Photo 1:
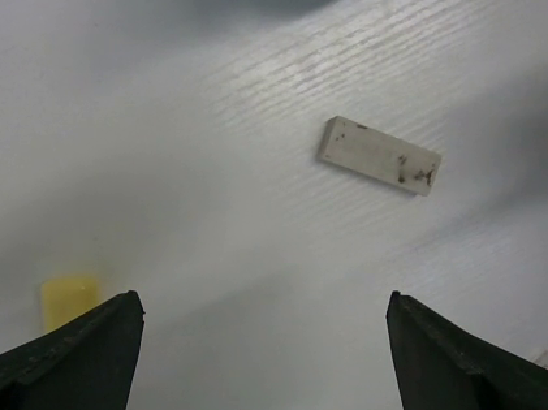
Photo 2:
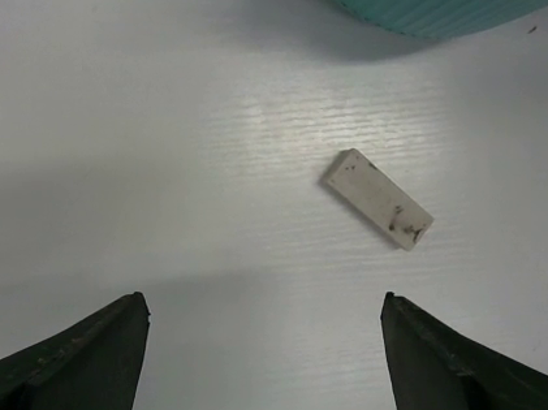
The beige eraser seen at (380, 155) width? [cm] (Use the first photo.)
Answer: 2.2
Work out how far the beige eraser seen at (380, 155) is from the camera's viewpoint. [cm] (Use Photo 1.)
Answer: 23.3
